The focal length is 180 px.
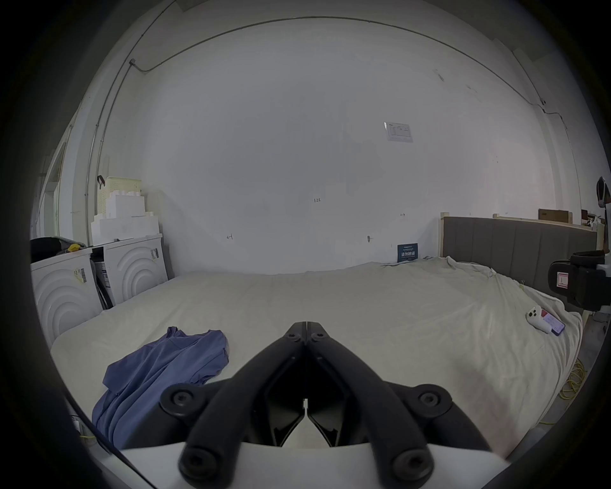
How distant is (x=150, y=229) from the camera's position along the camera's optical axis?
3.429 ft

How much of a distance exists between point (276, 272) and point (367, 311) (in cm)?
77.4

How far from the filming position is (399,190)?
1.132 m

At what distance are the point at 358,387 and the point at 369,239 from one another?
121.1 centimetres

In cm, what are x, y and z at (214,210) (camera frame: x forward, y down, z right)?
(118.8, -25.3, -66.3)

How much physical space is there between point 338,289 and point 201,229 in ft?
3.512

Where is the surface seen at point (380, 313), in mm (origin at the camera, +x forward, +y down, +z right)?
(556, 232, 253)

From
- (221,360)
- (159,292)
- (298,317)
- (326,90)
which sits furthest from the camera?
(326,90)

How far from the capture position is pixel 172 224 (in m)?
1.214

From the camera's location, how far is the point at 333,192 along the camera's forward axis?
1.150 metres

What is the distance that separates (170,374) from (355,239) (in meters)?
1.174

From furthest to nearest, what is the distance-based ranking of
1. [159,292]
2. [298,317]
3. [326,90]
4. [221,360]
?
[326,90] > [159,292] > [298,317] > [221,360]

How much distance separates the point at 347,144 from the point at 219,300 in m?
1.215

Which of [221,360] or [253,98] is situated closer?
[221,360]

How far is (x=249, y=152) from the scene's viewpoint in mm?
1122

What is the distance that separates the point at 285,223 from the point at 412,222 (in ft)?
2.981

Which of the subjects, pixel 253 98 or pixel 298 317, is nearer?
pixel 298 317

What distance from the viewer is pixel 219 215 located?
119.3 centimetres

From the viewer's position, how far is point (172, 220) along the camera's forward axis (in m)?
1.209

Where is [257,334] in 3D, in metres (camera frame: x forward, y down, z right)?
(0.493, 0.272, -0.148)

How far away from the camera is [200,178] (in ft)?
3.790

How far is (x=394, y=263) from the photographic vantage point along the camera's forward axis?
1201 mm

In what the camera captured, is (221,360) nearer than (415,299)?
Yes
